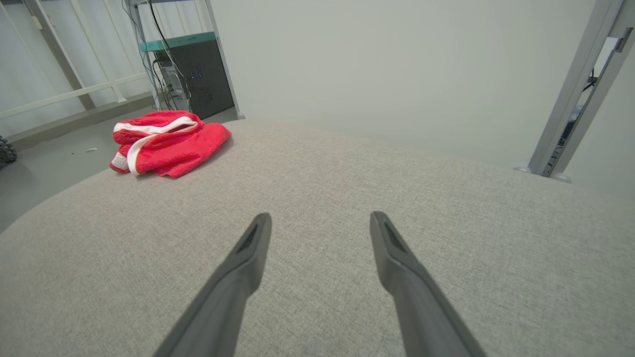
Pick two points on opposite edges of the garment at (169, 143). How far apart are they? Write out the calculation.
Actual size ~ 15.9 cm
Endpoints: (114, 139), (219, 147)
Size in pixels = sqrt((219 - 114)**2 + (147 - 139)**2) = 105 px
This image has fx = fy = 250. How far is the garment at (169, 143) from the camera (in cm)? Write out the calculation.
Depth = focal length * actual size / size in pixels = 250 * 15.9 / 105 = 37.9 cm
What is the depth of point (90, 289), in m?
0.21
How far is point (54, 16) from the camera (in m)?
1.57
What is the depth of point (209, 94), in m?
1.65
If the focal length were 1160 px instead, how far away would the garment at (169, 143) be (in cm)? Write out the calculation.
Depth = focal length * actual size / size in pixels = 1160 * 15.9 / 105 = 175.7 cm
